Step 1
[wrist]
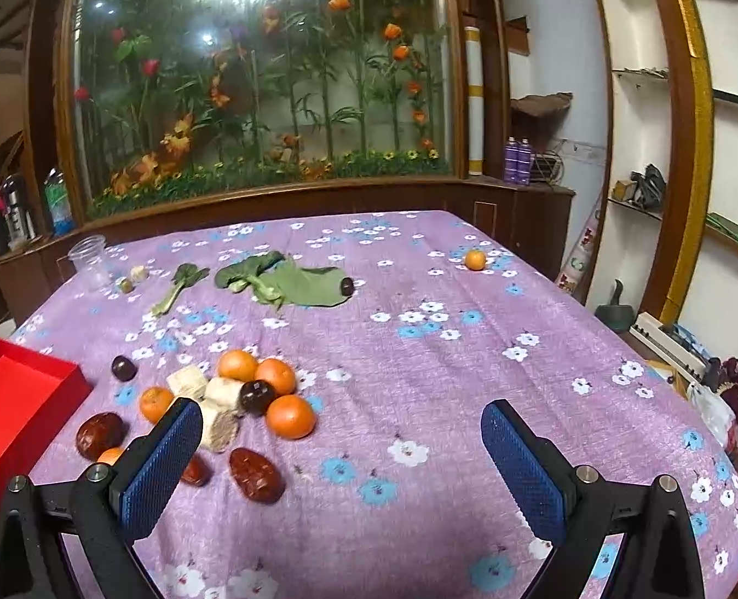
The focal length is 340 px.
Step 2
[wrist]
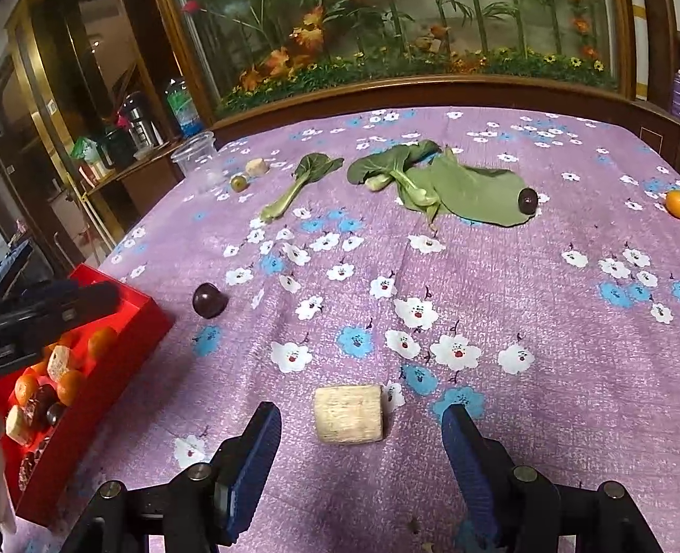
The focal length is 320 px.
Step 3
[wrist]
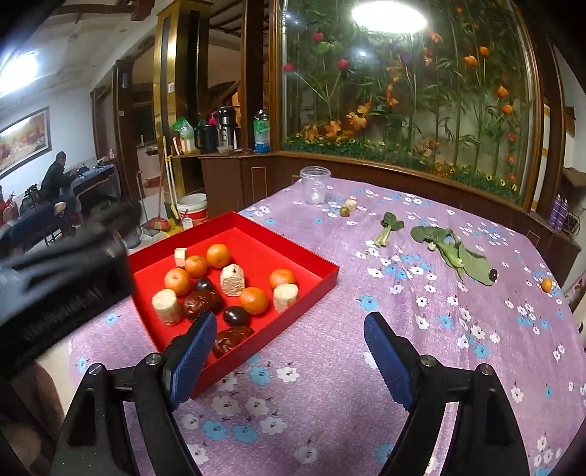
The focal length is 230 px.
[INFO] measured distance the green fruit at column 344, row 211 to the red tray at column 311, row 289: 29.5 centimeters
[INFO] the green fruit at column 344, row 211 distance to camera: 49.6 centimeters
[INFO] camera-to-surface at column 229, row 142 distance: 166.8 centimeters
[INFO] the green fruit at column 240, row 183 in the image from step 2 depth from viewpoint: 42.6 centimeters
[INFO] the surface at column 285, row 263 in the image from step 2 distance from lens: 25.1 centimeters
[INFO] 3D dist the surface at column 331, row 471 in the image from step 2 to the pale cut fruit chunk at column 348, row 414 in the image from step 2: 3.4 centimeters
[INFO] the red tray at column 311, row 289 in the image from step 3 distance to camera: 25.4 centimeters
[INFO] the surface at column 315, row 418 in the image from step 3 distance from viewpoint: 15.7 centimeters
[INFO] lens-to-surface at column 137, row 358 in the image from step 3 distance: 19.2 centimeters
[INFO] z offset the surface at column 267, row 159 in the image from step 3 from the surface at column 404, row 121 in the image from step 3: 43.9 centimeters
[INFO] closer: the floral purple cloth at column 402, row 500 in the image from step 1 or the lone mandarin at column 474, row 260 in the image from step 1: The floral purple cloth
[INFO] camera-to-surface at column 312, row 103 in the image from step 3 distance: 126.0 centimeters
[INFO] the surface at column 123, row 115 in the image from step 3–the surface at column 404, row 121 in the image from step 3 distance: 367.7 centimeters
